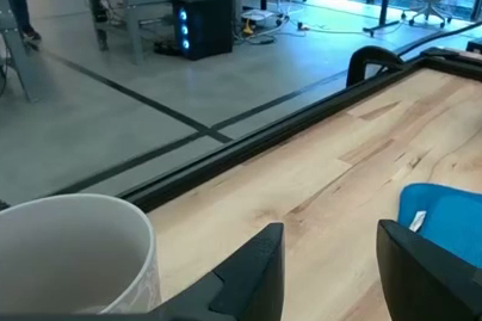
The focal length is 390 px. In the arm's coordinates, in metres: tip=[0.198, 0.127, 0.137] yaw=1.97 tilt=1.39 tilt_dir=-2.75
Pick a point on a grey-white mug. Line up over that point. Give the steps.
Grey-white mug: at (28, 269)
Where the gripper would land: below the image
Offset right in the image ≈ -0.158 m
Offset up in the image ≈ 0.074 m
Image right, in the arm's axes = (cos(yaw), sin(yaw)) = (cos(1.97), sin(1.97)) = (-0.389, 0.921)
Image up, in the arm's axes = (-sin(yaw), cos(yaw)) = (-0.921, -0.389)
Move = offset right * image right + offset up * image up = -0.158 * (-0.389, 0.921) + 0.074 * (-0.921, -0.389) = (-0.007, -0.174) m
New position = tip + move = (0.198, 0.127) + (-0.007, -0.174) = (0.191, -0.047) m
Length of the move = sqrt((-0.007)^2 + (-0.174)^2) = 0.174 m
Lined up to begin with (within 0.02 m)? 0.174 >= 0.02, so no
